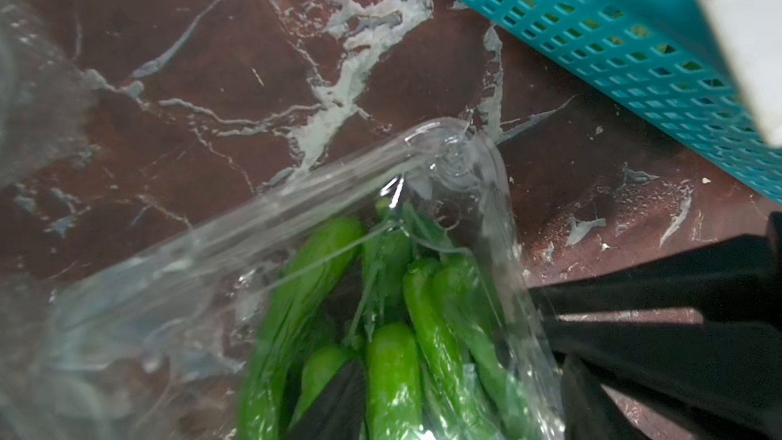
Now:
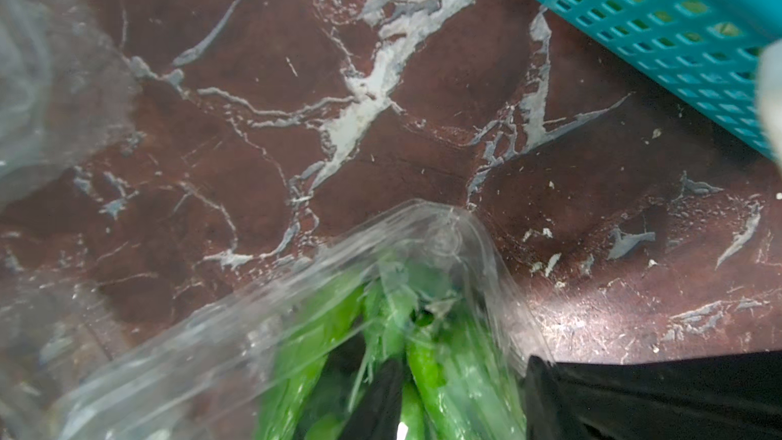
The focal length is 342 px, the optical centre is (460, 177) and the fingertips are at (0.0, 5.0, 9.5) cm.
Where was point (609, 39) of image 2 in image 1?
[551, 50]
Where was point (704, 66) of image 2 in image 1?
[629, 66]
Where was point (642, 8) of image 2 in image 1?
[574, 17]
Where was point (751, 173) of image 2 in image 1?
[679, 162]
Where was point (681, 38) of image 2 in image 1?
[607, 42]
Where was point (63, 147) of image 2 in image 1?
[3, 163]
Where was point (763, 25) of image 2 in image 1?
[667, 23]
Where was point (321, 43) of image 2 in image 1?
[287, 54]
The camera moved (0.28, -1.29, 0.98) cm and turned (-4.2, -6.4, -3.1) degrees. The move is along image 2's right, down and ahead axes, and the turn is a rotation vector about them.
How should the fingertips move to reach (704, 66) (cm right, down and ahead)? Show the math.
In image 1: (629, 66)
Lens distortion: small
With the camera's turn undone = (629, 66) rotated by (4.2, 6.4, 3.1) degrees = (692, 40)
Parallax in y = 40 − 66 = -26 px
Pixels from centre = 40 − 177 = -137 px
Depth = (focal length × move down − pixels from centre × move ahead) ÷ parallax = (342 × (-1.29) − (-137) × 0.98) ÷ (-26) = (-441.18 − (-134.26)) ÷ (-26) = -306.92 ÷ (-26) = 11.8 cm
Right of the camera ≈ 8.4 cm
Down from the camera ≈ -3.6 cm
Offset = (right, down, depth) − fingertips = (8.4, -3.6, 11.8) − (0.0, 5.0, 9.5) = (8.4, -8.6, 2.3) cm
Between the fingers? no
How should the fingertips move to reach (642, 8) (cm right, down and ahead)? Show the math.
In image 1: (574, 17)
Lens distortion: small, but non-square pixels can throw off triangulation
Depth ≈ 10.7 cm
Right of the camera ≈ 5.7 cm
Down from the camera ≈ -5.0 cm
Offset = (right, down, depth) − fingertips = (5.7, -5.0, 10.7) − (0.0, 5.0, 9.5) = (5.7, -10.0, 1.2) cm
Between the fingers? no
